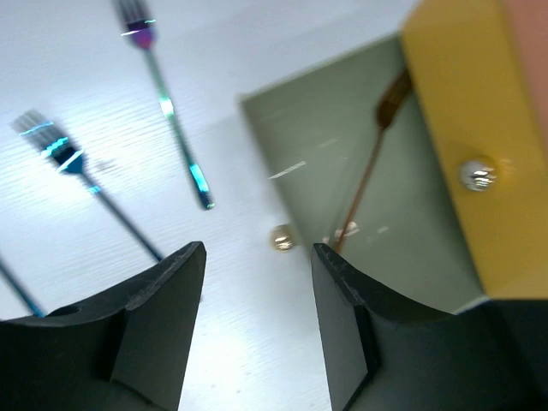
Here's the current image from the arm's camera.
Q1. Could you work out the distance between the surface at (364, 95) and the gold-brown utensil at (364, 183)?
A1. 8.5 cm

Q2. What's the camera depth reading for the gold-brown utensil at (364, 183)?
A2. 33.0 cm

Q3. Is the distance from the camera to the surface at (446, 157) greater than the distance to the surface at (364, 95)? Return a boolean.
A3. false

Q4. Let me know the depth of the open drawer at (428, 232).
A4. 34.4 cm

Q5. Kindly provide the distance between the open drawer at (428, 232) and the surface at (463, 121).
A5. 14.0 cm

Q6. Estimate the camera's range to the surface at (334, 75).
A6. 31.8 cm

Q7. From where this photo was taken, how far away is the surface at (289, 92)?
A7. 31.2 cm

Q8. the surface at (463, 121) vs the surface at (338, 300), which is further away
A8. the surface at (463, 121)

